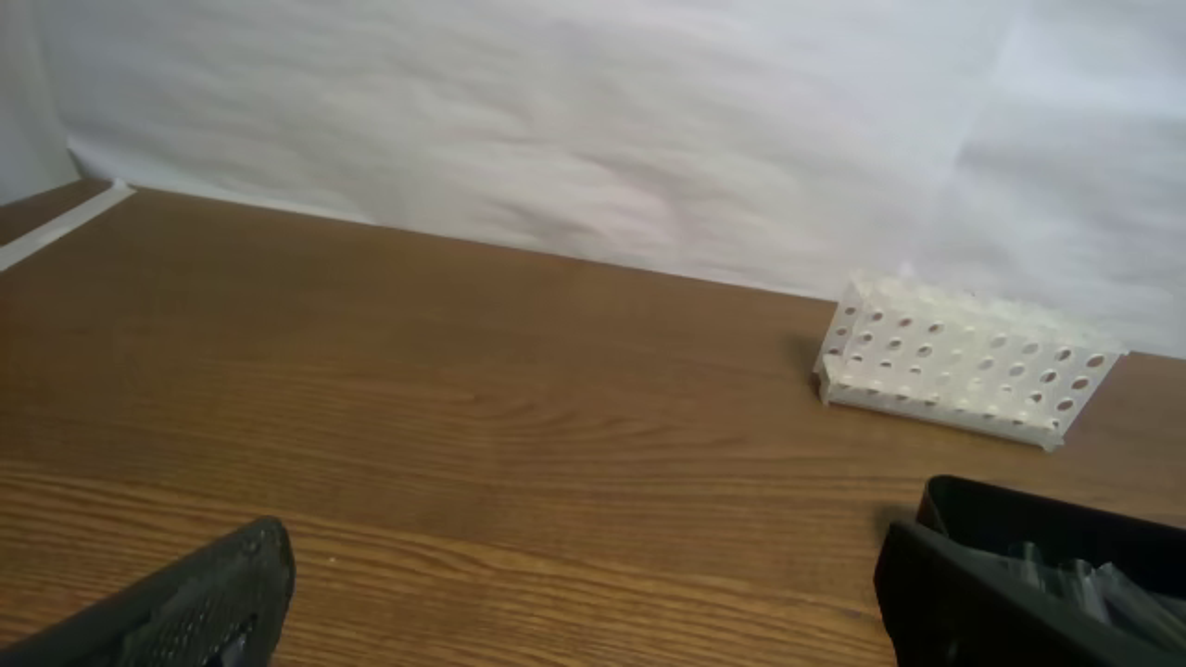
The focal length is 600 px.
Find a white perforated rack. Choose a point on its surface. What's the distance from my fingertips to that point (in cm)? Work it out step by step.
Where the fingertips would meet: pixel (581, 557), depth ≈ 9.6 cm
White perforated rack: pixel (983, 364), depth ≈ 45.1 cm
Forward = object depth - fingertip depth = 45.1 - 9.6 = 35.5 cm
Right of the fingertips ≈ 30.5 cm
Down from the fingertips ≈ -1.4 cm
Total distance = √(forward² + right² + down²) = √(35.5² + 30.5² + (-1.4)²) = 46.8 cm
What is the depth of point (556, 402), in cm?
42.0
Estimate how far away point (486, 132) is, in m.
0.565
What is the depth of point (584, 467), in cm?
36.7
